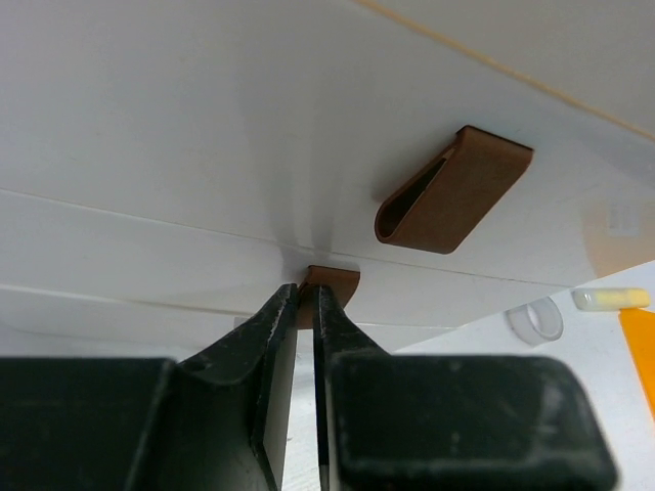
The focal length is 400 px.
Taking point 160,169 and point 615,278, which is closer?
point 160,169

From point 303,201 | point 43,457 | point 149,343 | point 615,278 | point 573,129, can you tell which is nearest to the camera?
point 43,457

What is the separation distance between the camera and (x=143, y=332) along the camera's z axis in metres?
0.210

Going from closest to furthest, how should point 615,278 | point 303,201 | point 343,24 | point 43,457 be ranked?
point 43,457, point 343,24, point 303,201, point 615,278

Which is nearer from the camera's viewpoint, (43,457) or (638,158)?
(43,457)

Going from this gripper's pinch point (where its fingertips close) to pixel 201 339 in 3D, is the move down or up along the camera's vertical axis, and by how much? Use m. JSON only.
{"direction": "down", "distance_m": 0.033}

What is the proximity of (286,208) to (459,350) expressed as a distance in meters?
0.281

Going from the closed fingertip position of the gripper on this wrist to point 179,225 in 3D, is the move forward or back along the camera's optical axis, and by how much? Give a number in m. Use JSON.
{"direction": "back", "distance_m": 0.037}

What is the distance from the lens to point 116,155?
0.086 m

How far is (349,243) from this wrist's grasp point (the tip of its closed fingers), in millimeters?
33

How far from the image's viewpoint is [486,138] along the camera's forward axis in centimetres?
8.2

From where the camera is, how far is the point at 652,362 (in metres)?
0.446

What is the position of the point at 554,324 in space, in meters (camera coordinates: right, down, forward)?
(0.223, 0.072, 0.378)

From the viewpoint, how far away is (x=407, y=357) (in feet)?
0.110

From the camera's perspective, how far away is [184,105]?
0.244ft

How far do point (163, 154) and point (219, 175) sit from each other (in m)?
0.013

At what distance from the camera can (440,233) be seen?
0.100m

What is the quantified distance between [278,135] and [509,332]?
357 mm

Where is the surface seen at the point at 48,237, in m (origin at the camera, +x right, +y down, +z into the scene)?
(-0.080, -0.003, 0.117)

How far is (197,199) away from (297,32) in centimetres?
5.3

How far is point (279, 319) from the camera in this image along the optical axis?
106mm

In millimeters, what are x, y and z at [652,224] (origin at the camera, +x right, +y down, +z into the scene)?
(106, -8, 126)

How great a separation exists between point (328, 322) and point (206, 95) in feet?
0.199

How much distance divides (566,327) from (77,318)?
434mm

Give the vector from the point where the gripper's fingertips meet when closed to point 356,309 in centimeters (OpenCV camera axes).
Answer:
(2.3, 1.1, 3.8)

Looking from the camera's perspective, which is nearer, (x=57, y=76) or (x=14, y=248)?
(x=57, y=76)

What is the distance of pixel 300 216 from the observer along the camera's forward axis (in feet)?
0.362
